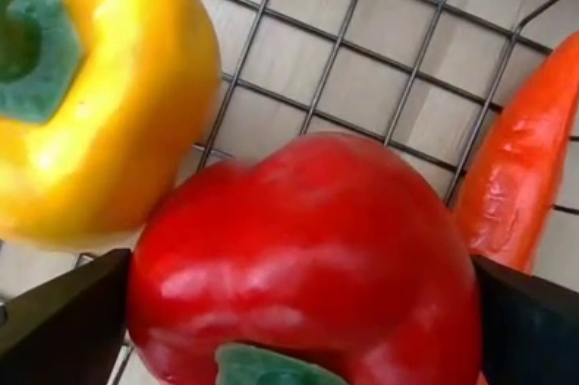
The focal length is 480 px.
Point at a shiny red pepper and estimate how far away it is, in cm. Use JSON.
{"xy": [302, 292], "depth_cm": 7.8}
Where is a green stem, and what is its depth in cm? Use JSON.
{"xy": [25, 73], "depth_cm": 8.9}
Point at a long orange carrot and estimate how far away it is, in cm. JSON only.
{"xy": [522, 160], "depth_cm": 14.7}
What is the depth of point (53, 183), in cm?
9.1
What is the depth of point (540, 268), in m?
0.176
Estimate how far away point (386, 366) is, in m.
0.082
